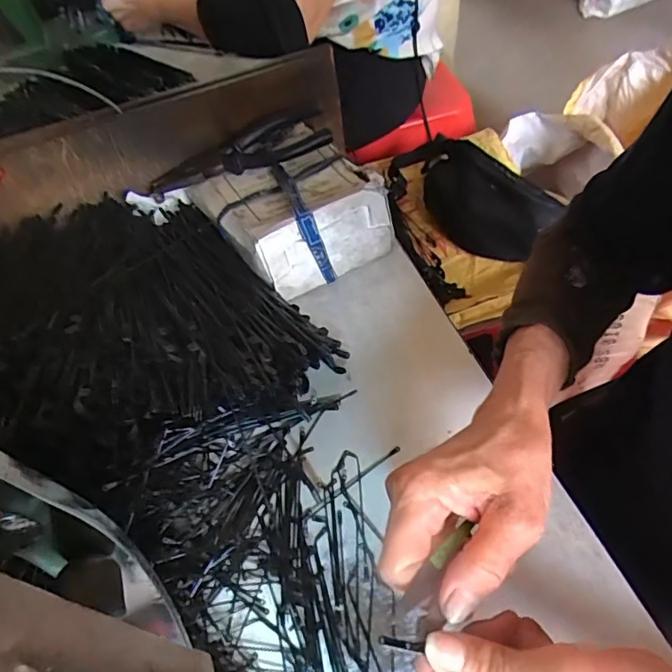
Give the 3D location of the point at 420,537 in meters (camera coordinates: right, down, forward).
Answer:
(0.039, 0.094, 0.245)

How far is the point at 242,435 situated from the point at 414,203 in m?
0.59

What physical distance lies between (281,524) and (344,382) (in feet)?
0.38

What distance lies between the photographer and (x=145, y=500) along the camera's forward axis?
34.6 cm

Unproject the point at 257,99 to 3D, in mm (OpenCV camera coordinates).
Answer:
(-75, -226, 501)

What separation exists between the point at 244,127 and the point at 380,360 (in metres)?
0.28

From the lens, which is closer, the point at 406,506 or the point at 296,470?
the point at 406,506

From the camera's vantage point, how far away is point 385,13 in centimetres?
87.0

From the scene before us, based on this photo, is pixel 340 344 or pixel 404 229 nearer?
pixel 340 344

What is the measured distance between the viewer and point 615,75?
3.573 feet

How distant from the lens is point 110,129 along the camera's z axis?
48.8cm

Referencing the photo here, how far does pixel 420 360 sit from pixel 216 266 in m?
0.18

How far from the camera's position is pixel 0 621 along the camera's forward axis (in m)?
0.08

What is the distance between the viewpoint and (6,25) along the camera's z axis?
2.716 ft

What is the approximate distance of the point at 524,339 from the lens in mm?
321

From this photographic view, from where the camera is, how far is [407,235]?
804 millimetres

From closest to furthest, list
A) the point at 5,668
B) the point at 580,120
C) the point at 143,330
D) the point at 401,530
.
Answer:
the point at 5,668 < the point at 401,530 < the point at 143,330 < the point at 580,120

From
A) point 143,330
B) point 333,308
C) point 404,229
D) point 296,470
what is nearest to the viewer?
point 296,470

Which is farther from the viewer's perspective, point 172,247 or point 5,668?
point 172,247

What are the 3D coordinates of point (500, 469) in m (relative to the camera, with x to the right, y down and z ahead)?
(0.078, 0.064, 0.251)

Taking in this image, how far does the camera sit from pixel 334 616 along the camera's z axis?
12.16 inches

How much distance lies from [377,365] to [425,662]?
0.22m

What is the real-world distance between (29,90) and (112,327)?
0.53m
